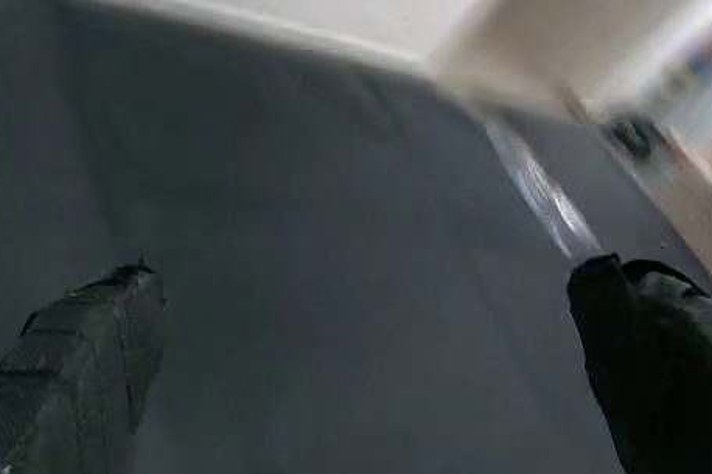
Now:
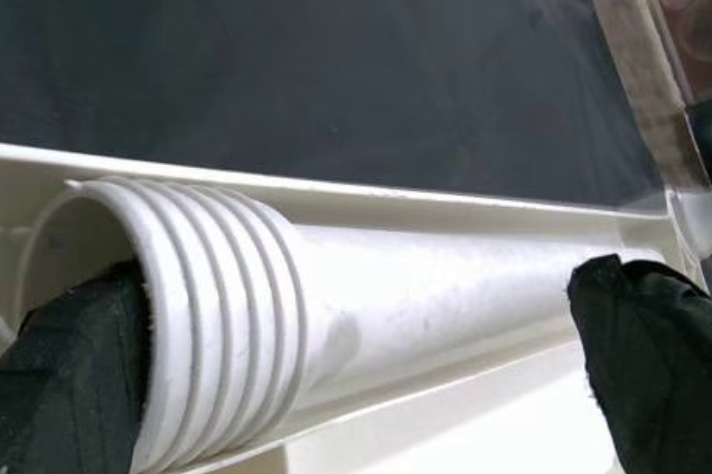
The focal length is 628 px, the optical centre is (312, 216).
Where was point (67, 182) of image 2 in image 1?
out of view
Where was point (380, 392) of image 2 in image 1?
out of view
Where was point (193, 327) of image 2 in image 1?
out of view
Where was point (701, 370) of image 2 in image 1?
on the gripper
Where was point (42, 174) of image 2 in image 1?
out of view
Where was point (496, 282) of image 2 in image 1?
out of view
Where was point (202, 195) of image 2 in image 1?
out of view
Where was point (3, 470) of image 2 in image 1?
on the gripper
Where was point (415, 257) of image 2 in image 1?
out of view
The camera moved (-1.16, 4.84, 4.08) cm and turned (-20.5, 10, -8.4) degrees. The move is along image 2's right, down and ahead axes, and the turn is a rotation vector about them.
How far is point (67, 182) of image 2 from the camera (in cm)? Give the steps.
Match in image 1: out of view, so can't triangulate
Depth by eye ≈ 9.4 cm
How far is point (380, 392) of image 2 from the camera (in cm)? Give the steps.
Match in image 1: out of view, so can't triangulate
Depth by eye ≈ 13.0 cm
